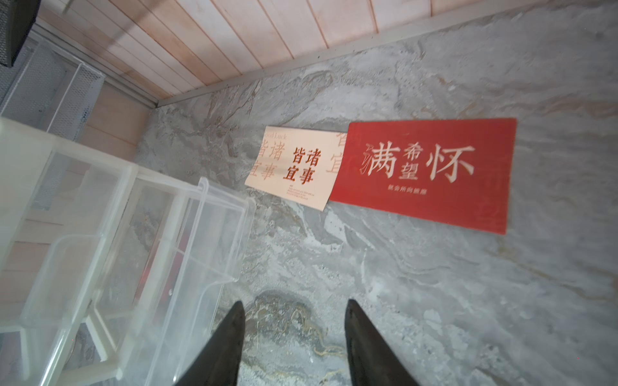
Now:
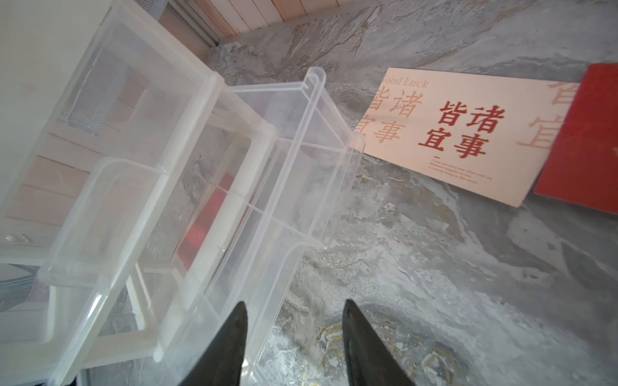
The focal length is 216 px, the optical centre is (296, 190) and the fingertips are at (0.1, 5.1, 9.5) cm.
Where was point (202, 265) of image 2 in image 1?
[147, 295]
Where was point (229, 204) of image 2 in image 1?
[162, 249]
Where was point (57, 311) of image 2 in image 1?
[31, 355]
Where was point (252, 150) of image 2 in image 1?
[173, 207]
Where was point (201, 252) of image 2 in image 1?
[145, 288]
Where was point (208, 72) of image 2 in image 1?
[126, 165]
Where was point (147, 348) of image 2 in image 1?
[110, 371]
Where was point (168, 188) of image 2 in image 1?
[108, 245]
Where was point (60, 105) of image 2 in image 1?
[24, 211]
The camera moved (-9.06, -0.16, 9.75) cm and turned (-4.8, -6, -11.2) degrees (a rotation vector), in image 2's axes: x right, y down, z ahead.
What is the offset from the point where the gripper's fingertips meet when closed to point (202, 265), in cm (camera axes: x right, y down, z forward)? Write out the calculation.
Match in image 1: (147, 295)
Lens distortion: small
Without the rotation = (147, 295) rotated by (4.8, 6, 11.2) degrees = (168, 242)
Disparity in x = 168 − 202 = -34 px
Pixels from centre = 168 − 296 = -128 px
Depth = (focal length × move right − pixels from centre × move ahead) ÷ disparity = (216 × (-9.06) − (-128) × 9.75) ÷ (-34) = (-1956.96 − (-1248)) ÷ (-34) = -708.96 ÷ (-34) = 20.9 cm
Right of the camera ≈ -9.1 cm
Down from the camera ≈ 6.7 cm
From the fingertips = (right, down, depth) − fingertips = (-9.1, 6.7, 20.9) − (0.1, 5.1, 9.5) = (-9.2, 1.6, 11.4) cm
Would closing now pinch that exact spot? no
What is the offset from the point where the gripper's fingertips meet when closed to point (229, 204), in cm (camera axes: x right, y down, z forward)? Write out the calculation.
Match in image 1: (162, 249)
Lens distortion: small
Without the rotation = (162, 249) rotated by (4.8, 6, 11.2) degrees = (187, 204)
Disparity in x = 187 − 229 = -42 px
Pixels from centre = 187 − 296 = -109 px
Depth = (focal length × move right − pixels from centre × move ahead) ÷ disparity = (216 × (-9.06) − (-109) × 9.75) ÷ (-42) = (-1956.96 − (-1062.75)) ÷ (-42) = -894.21 ÷ (-42) = 21.3 cm
Right of the camera = (x − centre x) × depth ÷ focal length = (229 − 296) × 21.3 ÷ 216 = -6.6 cm
Down from the camera = (y − centre y) × depth ÷ focal length = (204 − 190) × 21.3 ÷ 216 = 1.4 cm
From the fingertips = (right, down, depth) − fingertips = (-6.6, 1.4, 21.3) − (0.1, 5.1, 9.5) = (-6.7, -3.7, 11.8) cm
Would closing now pinch that exact spot? no
